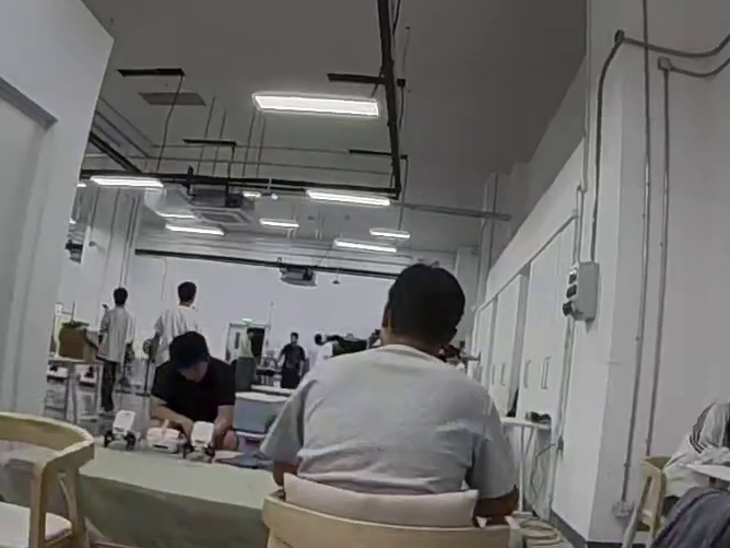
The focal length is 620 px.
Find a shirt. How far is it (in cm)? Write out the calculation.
Pixel: (393, 423)
Opposite edges: (280, 414), (501, 423)
Size in pixels = √((501 − 280)² + (423 − 414)²) = 221 px
True size ≈ 50.8 cm
Depth = focal length × true size / size in pixels = 620 × 50.8 / 221 = 142.5 cm
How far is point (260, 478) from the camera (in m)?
2.534
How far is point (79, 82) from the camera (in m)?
3.531
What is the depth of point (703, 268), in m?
3.581
